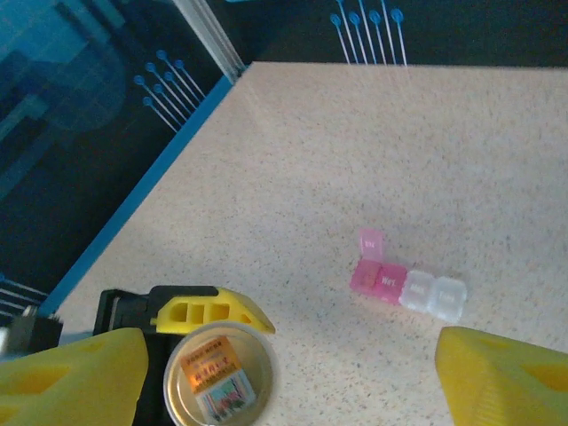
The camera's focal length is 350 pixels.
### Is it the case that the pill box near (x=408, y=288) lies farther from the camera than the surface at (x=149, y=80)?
No.

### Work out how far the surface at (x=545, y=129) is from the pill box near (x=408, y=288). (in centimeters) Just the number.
25.9

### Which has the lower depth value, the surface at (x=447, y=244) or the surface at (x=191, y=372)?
surface at (x=191, y=372)

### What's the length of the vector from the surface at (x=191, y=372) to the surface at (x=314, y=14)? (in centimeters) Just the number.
62.5

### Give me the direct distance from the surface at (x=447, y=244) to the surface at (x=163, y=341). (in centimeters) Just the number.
31.2

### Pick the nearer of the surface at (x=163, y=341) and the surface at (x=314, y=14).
surface at (x=163, y=341)

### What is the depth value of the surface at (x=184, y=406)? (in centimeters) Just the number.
11.8

